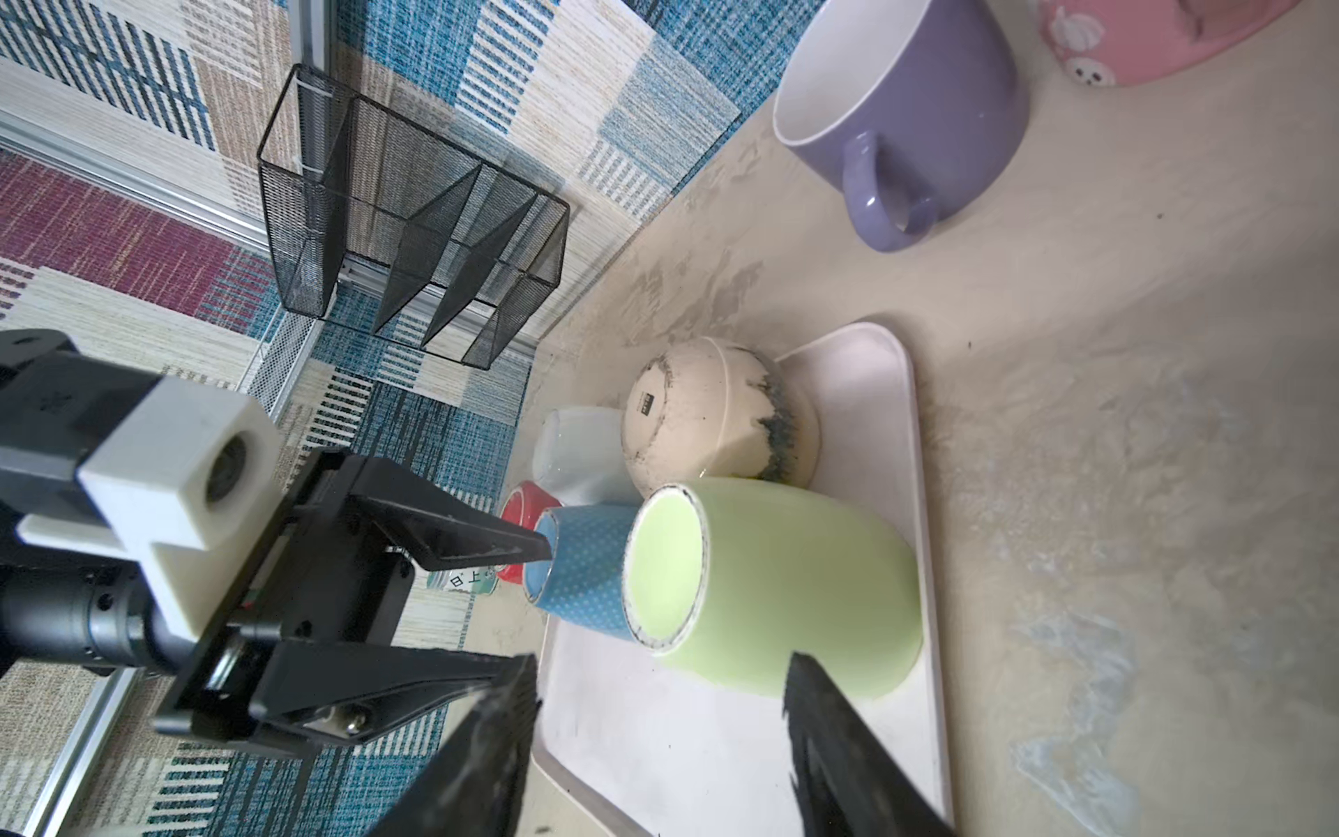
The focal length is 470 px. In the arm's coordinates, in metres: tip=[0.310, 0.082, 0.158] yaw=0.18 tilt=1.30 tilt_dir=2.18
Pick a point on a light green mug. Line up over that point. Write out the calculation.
Light green mug: pixel (782, 580)
Spot straight below the gripper: (1015, 721)
Offset right in the image: about -0.030 m
Offset up in the image: about 0.039 m
Image right, in the arm's axes = (cos(yaw), sin(yaw)) = (cos(0.18), sin(0.18)) = (0.984, 0.179)
Image up, in the arm's axes = (-sin(yaw), cos(yaw)) = (-0.179, 0.984)
Move = offset right * image right + offset up * image up = -0.030 * (0.984, 0.179) + 0.039 * (-0.179, 0.984) = (-0.037, 0.033) m
Target = tip + move = (0.310, 0.082) + (-0.037, 0.033) = (0.273, 0.115) m
Distance to move = sqrt((-0.037)^2 + 0.033^2) = 0.050 m
Lined up already (within 0.02 m)? 0.050 >= 0.02, so no
